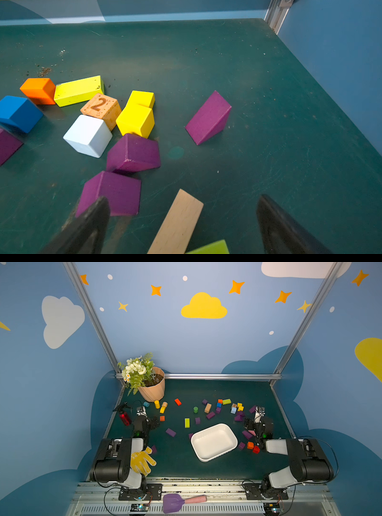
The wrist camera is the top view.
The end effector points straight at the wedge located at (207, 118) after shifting 32 millimetres to the right and 3 millimetres up.
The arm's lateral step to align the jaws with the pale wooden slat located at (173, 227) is 6 millimetres to the left.
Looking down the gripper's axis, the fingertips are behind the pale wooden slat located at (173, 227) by 17 millimetres.
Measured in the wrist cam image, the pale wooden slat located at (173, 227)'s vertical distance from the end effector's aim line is 47 millimetres down.
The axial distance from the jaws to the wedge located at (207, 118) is 105 millimetres.
